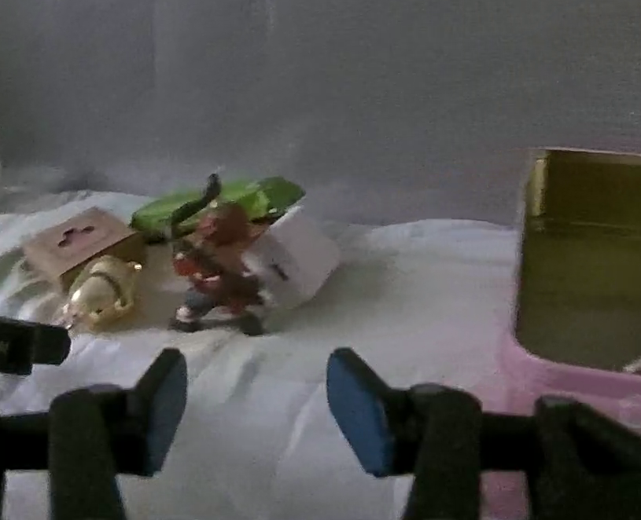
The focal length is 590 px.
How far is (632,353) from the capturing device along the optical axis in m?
0.272

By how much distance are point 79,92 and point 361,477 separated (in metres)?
0.504

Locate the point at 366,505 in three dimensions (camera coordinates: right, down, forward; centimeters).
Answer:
(1.8, 9.1, 20.5)

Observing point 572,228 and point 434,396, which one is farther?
point 572,228

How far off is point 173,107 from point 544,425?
51.0 centimetres

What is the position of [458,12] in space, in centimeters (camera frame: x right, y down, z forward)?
(11.1, -19.2, 42.5)

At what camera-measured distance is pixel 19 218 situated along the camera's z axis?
482 mm

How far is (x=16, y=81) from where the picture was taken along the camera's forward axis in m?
0.579

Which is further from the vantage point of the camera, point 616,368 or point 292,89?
point 292,89

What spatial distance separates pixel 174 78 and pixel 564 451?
51.6 cm

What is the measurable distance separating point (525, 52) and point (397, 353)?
0.887ft

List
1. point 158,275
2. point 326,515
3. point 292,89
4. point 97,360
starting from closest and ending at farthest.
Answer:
point 326,515, point 97,360, point 158,275, point 292,89

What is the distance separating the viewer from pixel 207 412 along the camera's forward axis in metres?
0.257

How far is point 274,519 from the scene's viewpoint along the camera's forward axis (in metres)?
0.200

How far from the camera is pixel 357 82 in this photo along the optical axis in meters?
0.473

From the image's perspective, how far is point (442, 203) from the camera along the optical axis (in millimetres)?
487

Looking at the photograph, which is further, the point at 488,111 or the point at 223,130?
the point at 223,130

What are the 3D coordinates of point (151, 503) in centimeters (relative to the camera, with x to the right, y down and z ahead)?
(-6.2, 9.4, 20.3)

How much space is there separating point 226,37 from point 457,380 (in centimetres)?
36.8

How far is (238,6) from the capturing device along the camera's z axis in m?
0.477

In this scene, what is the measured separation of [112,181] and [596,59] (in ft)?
1.566

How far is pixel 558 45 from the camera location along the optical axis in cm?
41.0

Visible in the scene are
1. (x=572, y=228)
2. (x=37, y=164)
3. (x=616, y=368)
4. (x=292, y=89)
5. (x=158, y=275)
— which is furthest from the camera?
(x=37, y=164)
